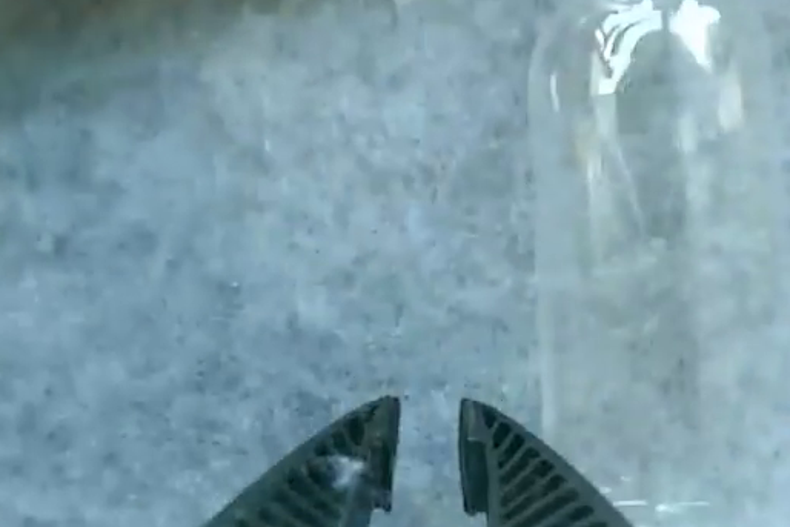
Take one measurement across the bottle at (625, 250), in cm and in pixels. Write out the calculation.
Real span ≈ 5.0 cm
Edge pixels: (536, 251), (787, 249)
Span in pixels = √((787 − 536)² + (251 − 249)²) = 251 px
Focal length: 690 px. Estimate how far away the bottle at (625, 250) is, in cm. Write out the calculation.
Depth = focal length × real span ÷ span in pixels = 690 × 5.0 ÷ 251 = 13.7 cm
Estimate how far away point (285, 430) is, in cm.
13.5
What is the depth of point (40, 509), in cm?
13.3
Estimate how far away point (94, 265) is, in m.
0.140
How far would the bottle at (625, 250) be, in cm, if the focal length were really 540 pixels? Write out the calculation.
Depth = focal length × real span ÷ span in pixels = 540 × 5.0 ÷ 251 = 10.8 cm
